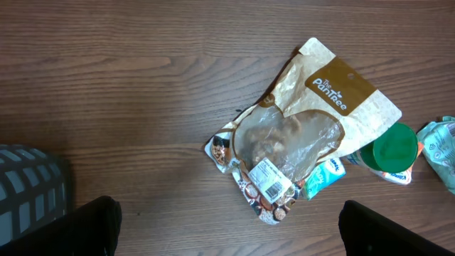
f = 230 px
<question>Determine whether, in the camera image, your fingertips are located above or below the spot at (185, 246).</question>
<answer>Above.</answer>
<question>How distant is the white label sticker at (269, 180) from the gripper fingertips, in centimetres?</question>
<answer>20.7</answer>
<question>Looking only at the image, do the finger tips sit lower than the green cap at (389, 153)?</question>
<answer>Yes.</answer>
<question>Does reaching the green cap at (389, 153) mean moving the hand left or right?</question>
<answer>right</answer>
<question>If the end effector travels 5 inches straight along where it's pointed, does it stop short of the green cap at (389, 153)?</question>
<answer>Yes.</answer>
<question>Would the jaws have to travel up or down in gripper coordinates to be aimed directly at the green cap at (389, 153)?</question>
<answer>down</answer>
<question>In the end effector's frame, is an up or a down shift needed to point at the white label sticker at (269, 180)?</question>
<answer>down</answer>
